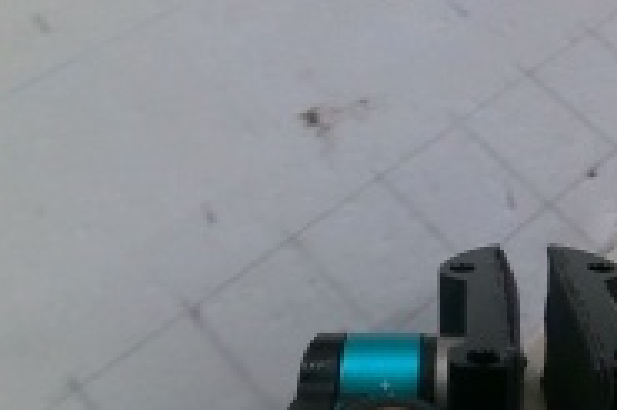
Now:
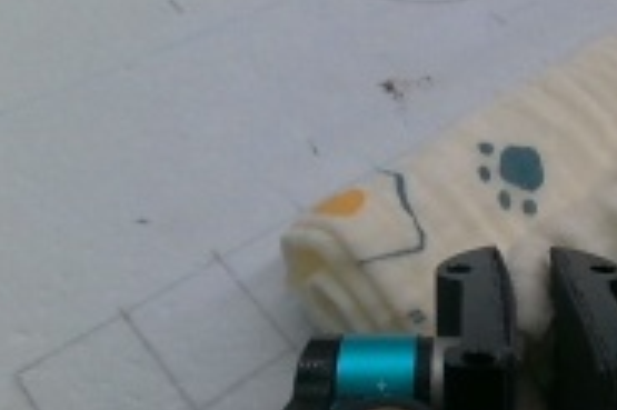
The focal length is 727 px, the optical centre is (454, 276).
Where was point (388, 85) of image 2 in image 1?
[311, 115]
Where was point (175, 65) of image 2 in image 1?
[35, 109]
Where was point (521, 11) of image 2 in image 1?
out of view
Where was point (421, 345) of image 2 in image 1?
on the gripper
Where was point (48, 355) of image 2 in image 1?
out of view
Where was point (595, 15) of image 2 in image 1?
out of view
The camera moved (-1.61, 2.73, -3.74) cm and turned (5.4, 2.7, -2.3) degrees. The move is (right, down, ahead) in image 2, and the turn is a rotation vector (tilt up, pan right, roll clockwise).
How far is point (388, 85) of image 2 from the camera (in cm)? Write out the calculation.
Match in image 1: (311, 115)
Lens distortion: small
Corrected for the turn = (311, 115) rotated by (-5.4, -2.7, 2.3) degrees = (283, 178)
Shift in x = 283 - 388 = -105 px
Pixels from centre = 283 - 454 = -171 px
Depth = (focal length * move right - pixels from centre * move ahead) / shift = (727 * (-1.61) - (-171) * (-3.74)) / (-105) = (-1170.47 - 639.54) / (-105) = -1810.01 / (-105) = 17.2 cm
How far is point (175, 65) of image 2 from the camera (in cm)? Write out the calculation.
Match in image 1: (35, 109)
Lens distortion: small
Corrected for the turn = (35, 109) rotated by (-5.4, -2.7, 2.3) degrees = (2, 159)
Shift in x = 2 - 175 = -173 px
Pixels from centre = 2 - 454 = -452 px
Depth = (focal length * move right - pixels from centre * move ahead) / shift = (727 * (-1.61) - (-452) * (-3.74)) / (-173) = (-1170.47 - 1690.48) / (-173) = -2860.95 / (-173) = 16.5 cm
